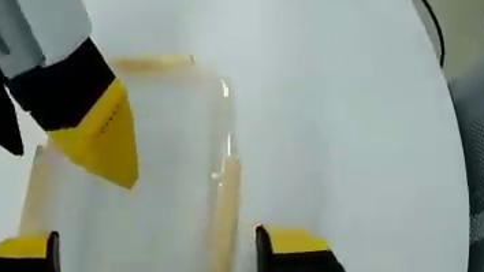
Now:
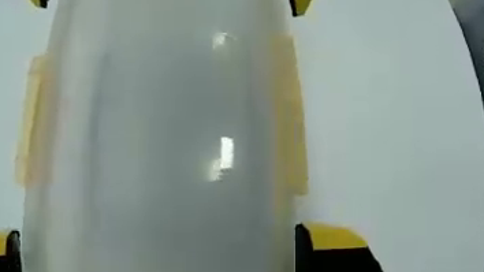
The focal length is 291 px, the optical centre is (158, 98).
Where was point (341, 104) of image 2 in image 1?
[306, 195]
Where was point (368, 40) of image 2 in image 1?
[345, 131]
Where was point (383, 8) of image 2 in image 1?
[367, 96]
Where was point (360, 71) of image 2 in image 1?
[331, 164]
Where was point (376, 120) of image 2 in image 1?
[340, 210]
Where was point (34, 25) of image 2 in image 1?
hidden
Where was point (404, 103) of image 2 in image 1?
[373, 192]
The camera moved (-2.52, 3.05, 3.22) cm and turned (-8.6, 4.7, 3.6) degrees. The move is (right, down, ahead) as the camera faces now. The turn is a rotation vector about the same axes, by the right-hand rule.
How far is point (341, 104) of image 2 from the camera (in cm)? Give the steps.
In image 1: (306, 195)
Lens distortion: too large to triangulate
Depth by eye ≈ 16.0 cm
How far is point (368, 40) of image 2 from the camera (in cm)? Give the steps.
In image 1: (345, 131)
Lens distortion: too large to triangulate
Depth by eye ≈ 16.8 cm
